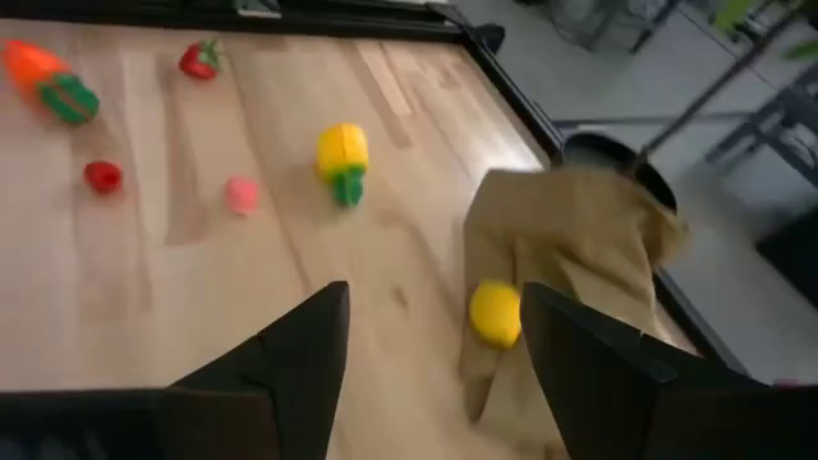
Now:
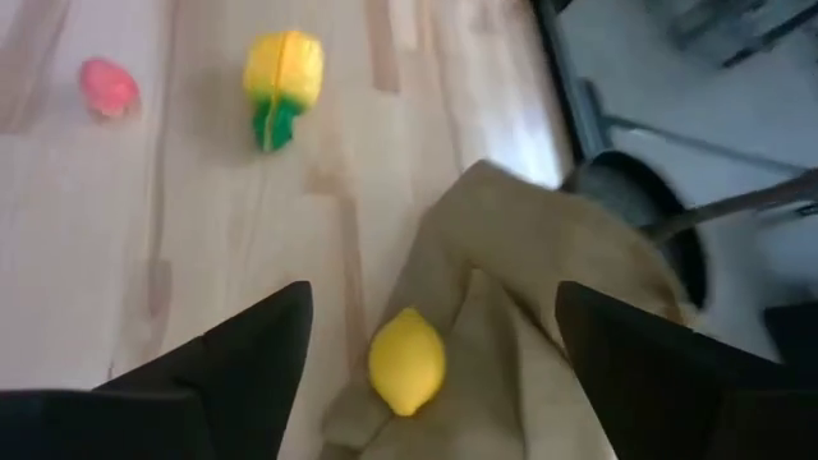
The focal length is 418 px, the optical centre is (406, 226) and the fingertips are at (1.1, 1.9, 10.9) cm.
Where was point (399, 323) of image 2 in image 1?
[481, 289]
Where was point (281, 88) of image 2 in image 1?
[348, 162]
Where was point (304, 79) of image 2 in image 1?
[360, 152]
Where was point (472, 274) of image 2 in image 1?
[515, 241]
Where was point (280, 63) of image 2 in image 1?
[343, 145]
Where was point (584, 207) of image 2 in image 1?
[572, 173]
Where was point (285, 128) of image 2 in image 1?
[358, 187]
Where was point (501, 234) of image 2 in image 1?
[525, 209]
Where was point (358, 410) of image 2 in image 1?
[478, 354]
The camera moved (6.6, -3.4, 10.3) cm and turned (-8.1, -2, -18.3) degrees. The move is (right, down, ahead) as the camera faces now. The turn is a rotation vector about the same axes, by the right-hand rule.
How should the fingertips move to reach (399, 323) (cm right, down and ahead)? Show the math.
Match in image 1: (481, 289)
Lens distortion: small
Corrected for the turn = (481, 289) rotated by (8.1, 2, 18.3) degrees = (481, 253)
Shift in x = 481 − 399 = 82 px
Pixels from centre = 481 − 406 = 75 px
Depth = (focal length × move right − pixels from centre × move ahead) / shift = (418 × 6.6 − 75 × 10.3) / 82 = (2758.8 − 772.5) / 82 = 1986.3 / 82 = 24.2 cm
Right of the camera = (x − centre x) × depth / focal length = (399 − 406) × 24.2 / 418 = -0.4 cm
Down from the camera = (y − centre y) × depth / focal length = (323 − 226) × 24.2 / 418 = 5.6 cm
From the fingertips = (right, down, depth) − fingertips = (-0.4, 5.6, 24.2) − (1.1, 1.9, 10.9) = (-1.5, 3.7, 13.3) cm
Between the fingers? no
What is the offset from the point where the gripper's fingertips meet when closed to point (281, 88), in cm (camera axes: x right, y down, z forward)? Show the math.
Match in image 1: (348, 162)
Lens distortion: small
Corrected for the turn = (348, 162) rotated by (8.1, 2, 18.3) degrees = (394, 88)
Shift in x = 394 − 281 = 113 px
Pixels from centre = 394 − 406 = -12 px
Depth = (focal length × move right − pixels from centre × move ahead) / shift = (418 × 6.6 − (-12) × 10.3) / 113 = (2758.8 − (-123.6)) / 113 = 2882.4 / 113 = 25.5 cm
Right of the camera = (x − centre x) × depth / focal length = (281 − 406) × 25.5 / 418 = -7.6 cm
Down from the camera = (y − centre y) × depth / focal length = (88 − 226) × 25.5 / 418 = -8.4 cm
From the fingertips = (right, down, depth) − fingertips = (-7.6, -8.4, 25.5) − (1.1, 1.9, 10.9) = (-8.7, -10.3, 14.6) cm
Between the fingers? no
